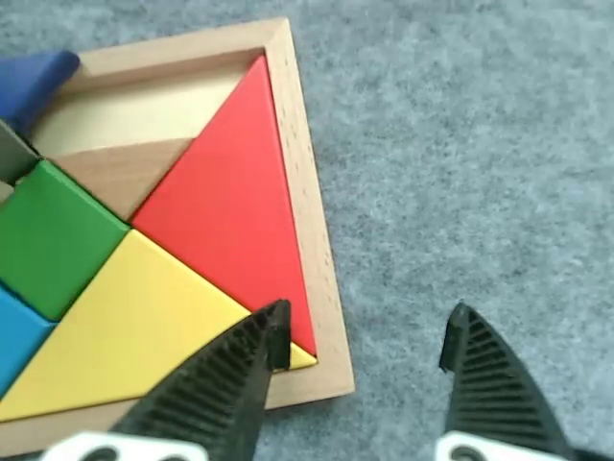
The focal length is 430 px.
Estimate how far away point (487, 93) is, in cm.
15.1
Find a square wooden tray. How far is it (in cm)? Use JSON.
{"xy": [177, 76], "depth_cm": 14.7}
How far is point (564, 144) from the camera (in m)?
0.147
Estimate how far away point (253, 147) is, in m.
0.138
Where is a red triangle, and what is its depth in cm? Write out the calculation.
Location: (218, 211)
Edges: (140, 230), (290, 205)
Apparent size = √((290 − 140)² + (230 − 205)²) = 152 px
Real size ≈ 4.7 cm
Distance = focal length × real size / apparent size = 430 × 4.7 / 152 = 13.3 cm
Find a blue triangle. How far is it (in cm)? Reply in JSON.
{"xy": [31, 79], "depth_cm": 13.2}
